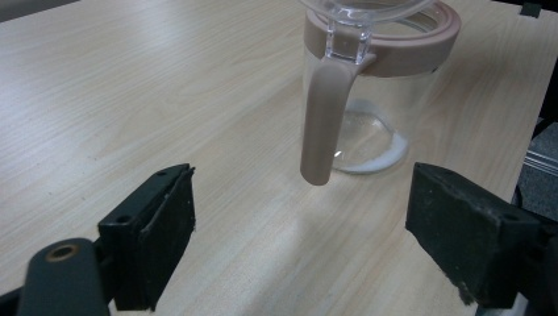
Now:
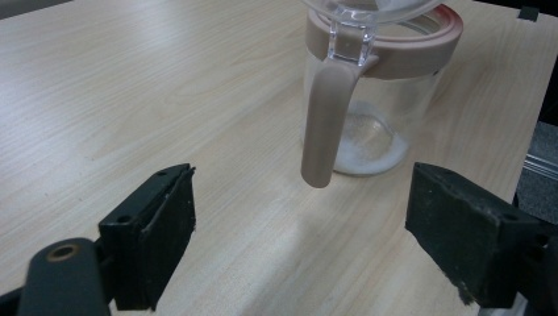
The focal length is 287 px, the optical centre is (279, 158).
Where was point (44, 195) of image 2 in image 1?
[48, 194]
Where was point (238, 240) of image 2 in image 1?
[239, 237]
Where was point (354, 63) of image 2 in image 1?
[352, 62]
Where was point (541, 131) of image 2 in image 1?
[546, 128]
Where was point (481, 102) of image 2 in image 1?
[481, 99]
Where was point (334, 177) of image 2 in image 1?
[334, 175]
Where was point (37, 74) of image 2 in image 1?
[40, 75]
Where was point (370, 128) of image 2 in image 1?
[370, 126]
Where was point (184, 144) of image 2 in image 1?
[186, 143]
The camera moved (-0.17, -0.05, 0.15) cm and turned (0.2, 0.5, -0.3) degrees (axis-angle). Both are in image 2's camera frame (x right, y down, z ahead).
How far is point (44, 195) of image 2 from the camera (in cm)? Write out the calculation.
Same point in image 1: (48, 194)
Lens distortion: small
Corrected for the turn = (48, 194) rotated by (-0.2, -0.5, 0.3) degrees = (44, 194)
Disparity in y = 194 - 195 = -1 px, too small to triangulate
Depth by eye ≈ 18.2 cm
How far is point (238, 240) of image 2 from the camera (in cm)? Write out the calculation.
Same point in image 1: (239, 237)
Lens distortion: small
Corrected for the turn = (239, 237) rotated by (-0.2, -0.5, 0.3) degrees = (236, 238)
Disparity in x = 236 - 238 = -2 px, too small to triangulate
Depth by eye ≈ 16.3 cm
